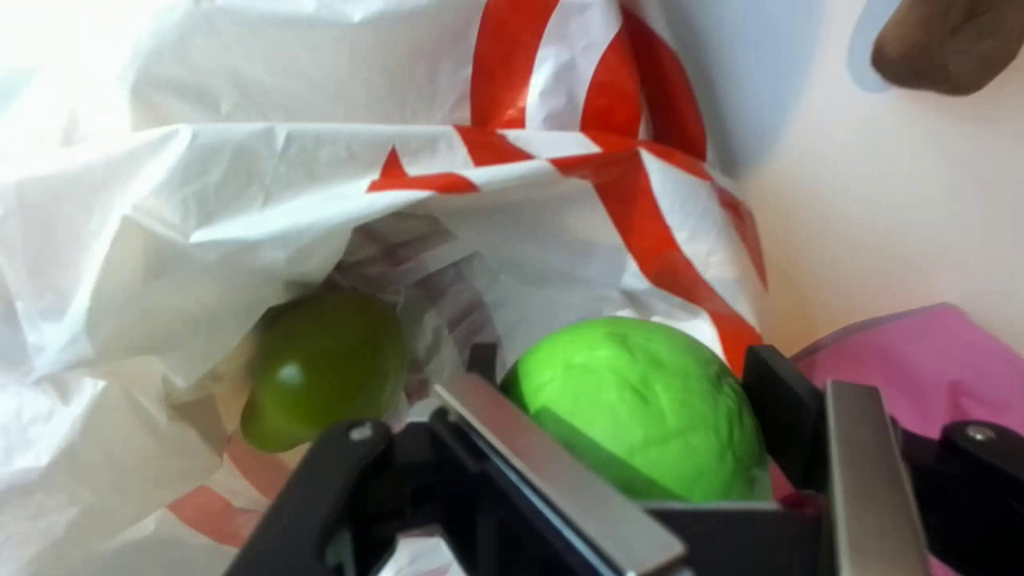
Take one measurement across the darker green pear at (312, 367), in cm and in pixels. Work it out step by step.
Physical span ~ 7.0 cm
Edge pixels: (249, 389), (404, 336)
Span in the image = sqrt((404 - 249)**2 + (389 - 336)**2) = 164 px
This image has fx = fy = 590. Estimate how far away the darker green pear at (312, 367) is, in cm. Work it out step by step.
Depth = focal length * physical span / span in the image = 590 * 7.0 / 164 = 25.2 cm
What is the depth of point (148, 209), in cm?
14.9
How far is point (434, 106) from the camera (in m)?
0.210
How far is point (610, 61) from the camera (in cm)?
19.9
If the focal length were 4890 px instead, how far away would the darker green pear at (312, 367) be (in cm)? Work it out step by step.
Depth = focal length * physical span / span in the image = 4890 * 7.0 / 164 = 208.7 cm
